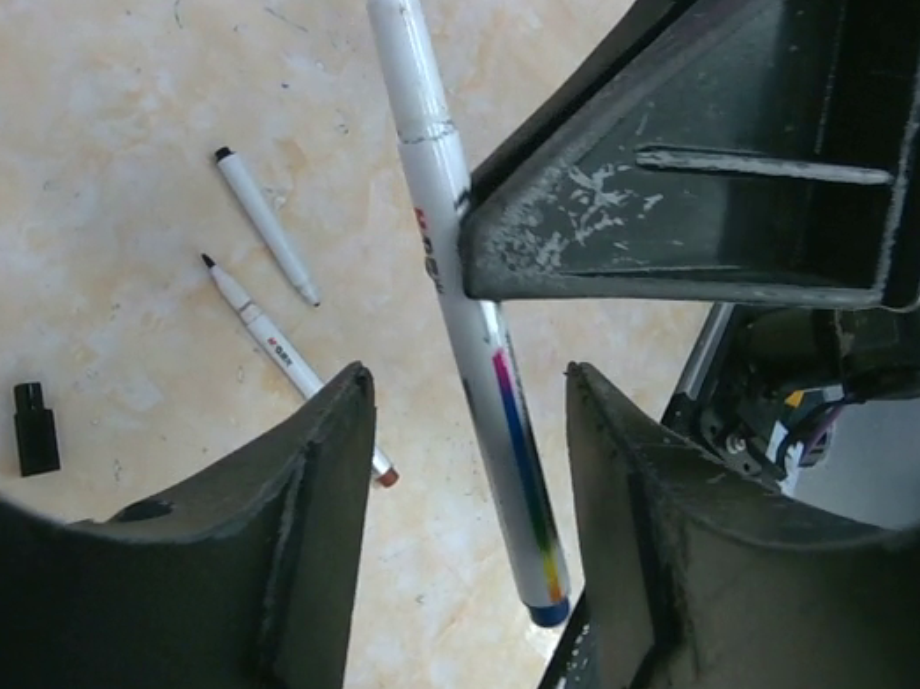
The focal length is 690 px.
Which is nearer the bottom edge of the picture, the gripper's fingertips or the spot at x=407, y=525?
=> The spot at x=407, y=525 is nearer the bottom of the picture than the gripper's fingertips.
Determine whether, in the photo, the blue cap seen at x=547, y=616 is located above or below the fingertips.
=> The blue cap seen at x=547, y=616 appears below the fingertips in the photo.
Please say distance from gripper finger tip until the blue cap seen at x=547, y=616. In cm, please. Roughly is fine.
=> 5 cm from the fingertips.
